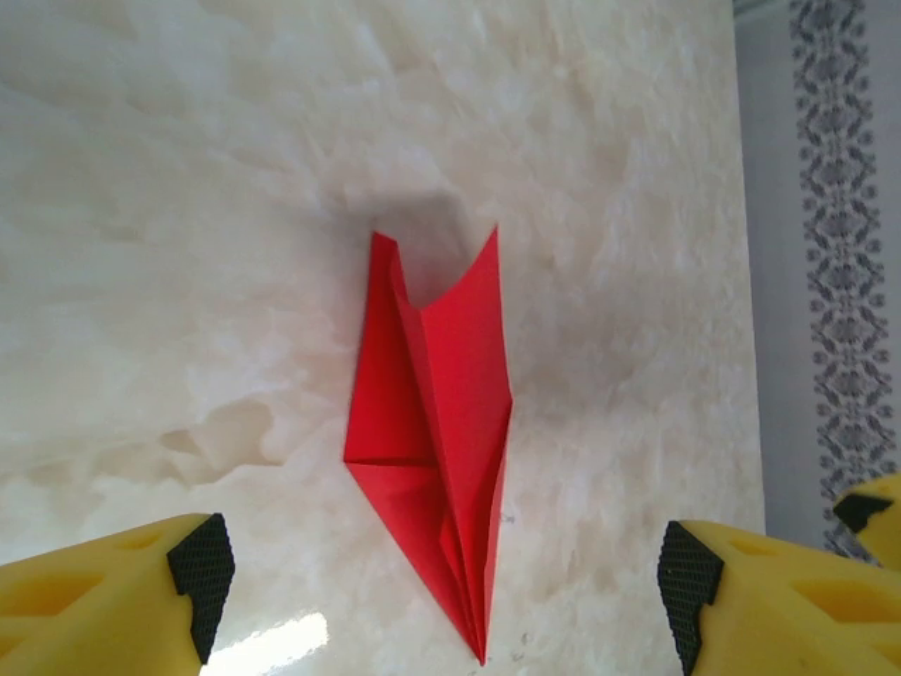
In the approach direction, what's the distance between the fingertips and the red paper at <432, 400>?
109 mm
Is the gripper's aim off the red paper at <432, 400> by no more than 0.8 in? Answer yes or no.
no
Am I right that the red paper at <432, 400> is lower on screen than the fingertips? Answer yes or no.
no
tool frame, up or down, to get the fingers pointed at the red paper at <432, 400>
down
